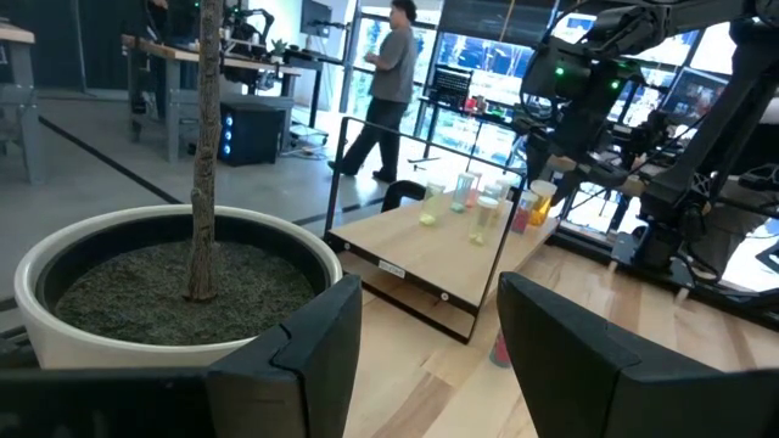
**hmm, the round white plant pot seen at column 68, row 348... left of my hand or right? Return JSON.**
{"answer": "left"}

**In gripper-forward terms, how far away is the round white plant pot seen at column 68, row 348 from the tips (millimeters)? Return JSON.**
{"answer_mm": 11}

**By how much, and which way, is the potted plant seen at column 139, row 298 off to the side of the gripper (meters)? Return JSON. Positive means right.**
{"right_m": -0.125}

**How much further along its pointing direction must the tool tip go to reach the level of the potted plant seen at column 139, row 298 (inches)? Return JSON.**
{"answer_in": 2.2}

